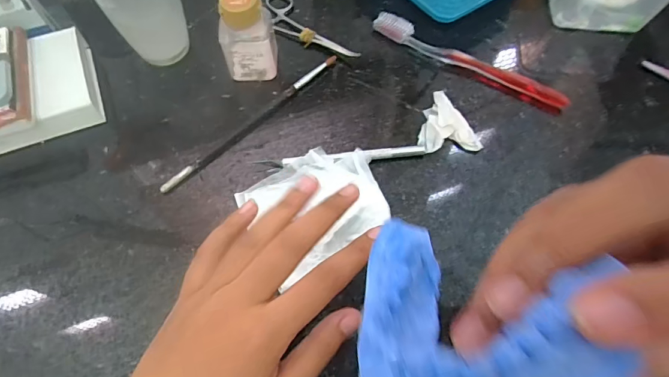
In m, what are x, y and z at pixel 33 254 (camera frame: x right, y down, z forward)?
(-0.221, 0.049, 0.295)

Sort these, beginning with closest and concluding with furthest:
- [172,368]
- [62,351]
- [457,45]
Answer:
[172,368]
[62,351]
[457,45]

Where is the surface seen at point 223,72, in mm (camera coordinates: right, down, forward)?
(-102, -106, 373)

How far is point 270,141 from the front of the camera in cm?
33.8

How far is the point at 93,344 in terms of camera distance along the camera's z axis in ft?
0.875

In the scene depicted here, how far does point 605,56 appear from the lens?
378 mm

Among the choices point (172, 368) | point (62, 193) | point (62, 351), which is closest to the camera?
point (172, 368)

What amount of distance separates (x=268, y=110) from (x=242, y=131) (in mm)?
29

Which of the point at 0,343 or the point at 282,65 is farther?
the point at 282,65

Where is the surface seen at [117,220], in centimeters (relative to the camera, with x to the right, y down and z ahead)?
(-16.7, 2.4, 30.9)

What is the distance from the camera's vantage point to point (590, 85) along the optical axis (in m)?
0.358

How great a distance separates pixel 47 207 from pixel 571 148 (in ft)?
1.404

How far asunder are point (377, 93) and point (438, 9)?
0.343 feet

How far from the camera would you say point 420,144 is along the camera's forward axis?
336mm

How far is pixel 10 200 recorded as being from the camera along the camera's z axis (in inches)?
12.48

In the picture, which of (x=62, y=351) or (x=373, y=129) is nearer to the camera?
(x=62, y=351)

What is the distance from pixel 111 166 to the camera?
330mm

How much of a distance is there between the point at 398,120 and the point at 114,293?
0.260 meters

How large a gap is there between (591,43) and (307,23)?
0.276 meters

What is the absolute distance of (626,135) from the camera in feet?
1.107

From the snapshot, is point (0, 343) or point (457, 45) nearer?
point (0, 343)

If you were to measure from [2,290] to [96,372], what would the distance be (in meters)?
0.097

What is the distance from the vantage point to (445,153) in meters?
0.332
